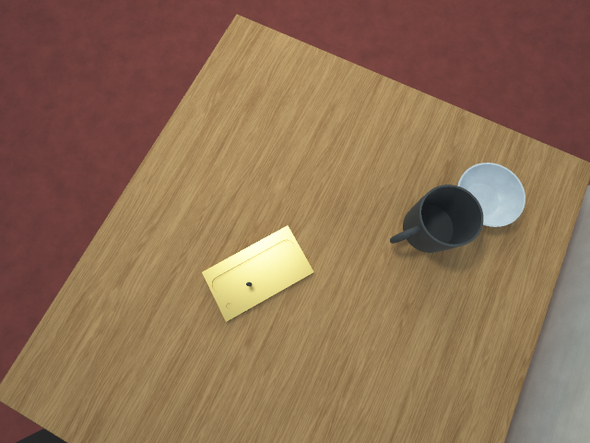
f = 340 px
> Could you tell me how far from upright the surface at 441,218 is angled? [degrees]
90
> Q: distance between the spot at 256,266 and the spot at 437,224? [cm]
32
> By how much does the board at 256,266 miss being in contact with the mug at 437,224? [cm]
13
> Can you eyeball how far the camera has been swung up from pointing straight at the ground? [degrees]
13
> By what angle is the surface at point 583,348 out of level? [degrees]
90
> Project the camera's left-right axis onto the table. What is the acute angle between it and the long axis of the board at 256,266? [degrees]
29
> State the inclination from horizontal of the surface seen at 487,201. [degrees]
0
